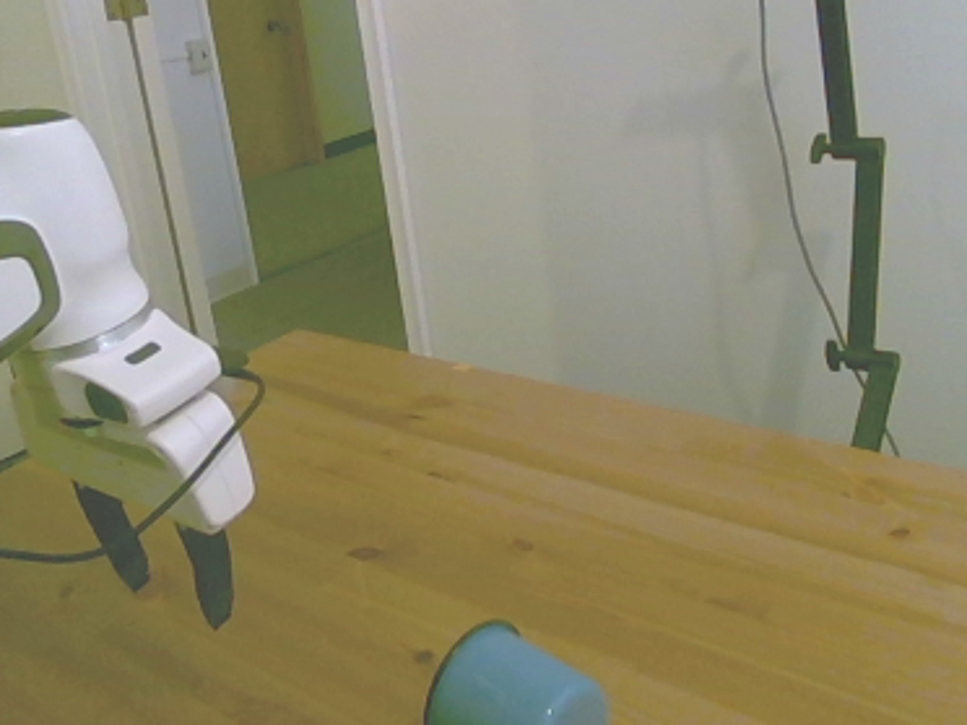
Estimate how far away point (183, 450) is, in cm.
58.0
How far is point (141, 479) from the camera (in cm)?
62.6
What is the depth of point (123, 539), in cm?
71.0
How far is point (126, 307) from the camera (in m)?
0.605
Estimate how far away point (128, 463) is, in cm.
62.9
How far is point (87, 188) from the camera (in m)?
0.581
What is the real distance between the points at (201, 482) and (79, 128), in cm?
21.5
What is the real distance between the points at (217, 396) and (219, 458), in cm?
3.6
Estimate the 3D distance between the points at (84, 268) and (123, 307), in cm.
3.6
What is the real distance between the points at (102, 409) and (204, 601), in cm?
15.9
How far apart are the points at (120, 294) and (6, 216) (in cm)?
8.6
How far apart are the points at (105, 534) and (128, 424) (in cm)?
16.3
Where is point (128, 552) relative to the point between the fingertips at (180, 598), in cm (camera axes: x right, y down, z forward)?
-4.0, -2.8, 1.2
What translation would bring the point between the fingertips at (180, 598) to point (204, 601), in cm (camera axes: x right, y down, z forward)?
2.7, -1.5, -4.6
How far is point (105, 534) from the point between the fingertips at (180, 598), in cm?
6.9
